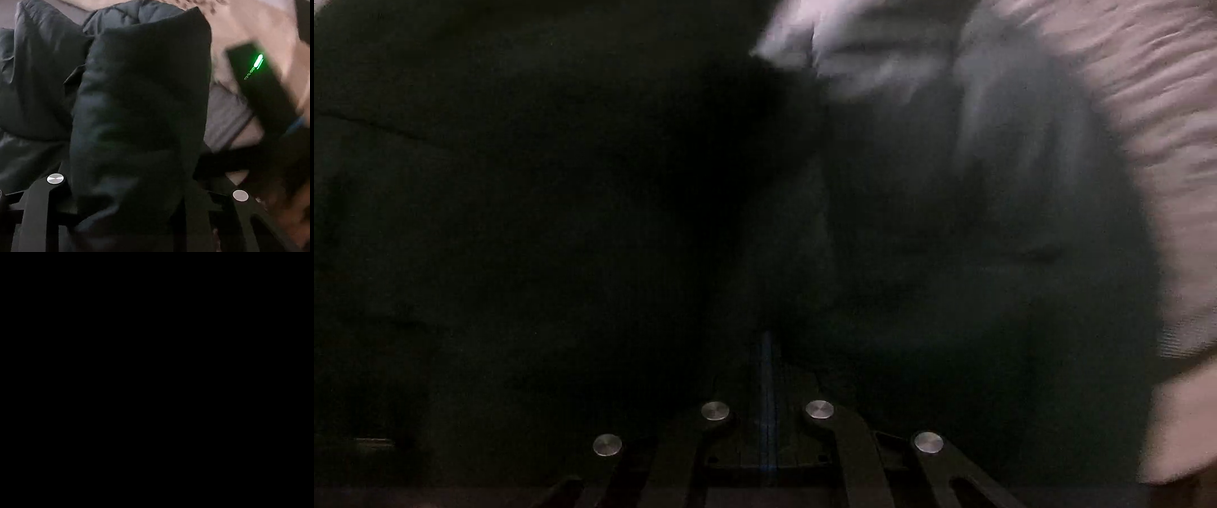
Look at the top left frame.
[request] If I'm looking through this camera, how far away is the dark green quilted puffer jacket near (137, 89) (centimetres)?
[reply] approx. 7.4 cm
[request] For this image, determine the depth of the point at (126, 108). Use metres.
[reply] approx. 0.073 m
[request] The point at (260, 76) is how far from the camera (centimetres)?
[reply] approx. 16.1 cm
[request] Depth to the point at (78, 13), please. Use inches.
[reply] approx. 30.4 in
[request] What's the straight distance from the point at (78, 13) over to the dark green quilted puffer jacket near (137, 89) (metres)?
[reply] approx. 0.898 m
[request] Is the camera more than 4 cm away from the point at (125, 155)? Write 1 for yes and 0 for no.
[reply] 1
